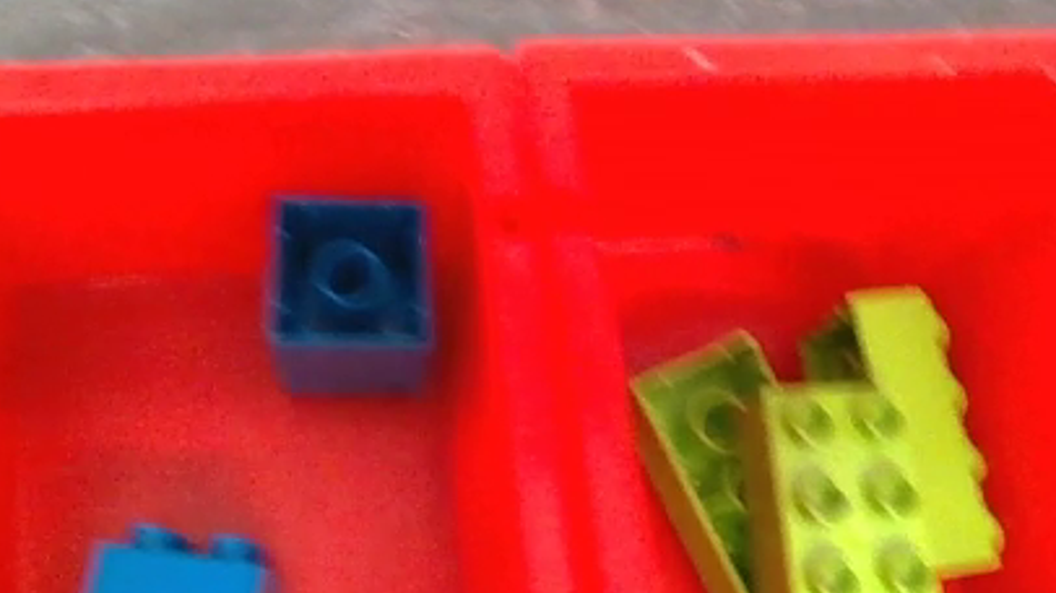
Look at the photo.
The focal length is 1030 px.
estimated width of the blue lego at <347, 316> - 3 centimetres
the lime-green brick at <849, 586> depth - 20 centimetres
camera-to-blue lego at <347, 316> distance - 21 centimetres
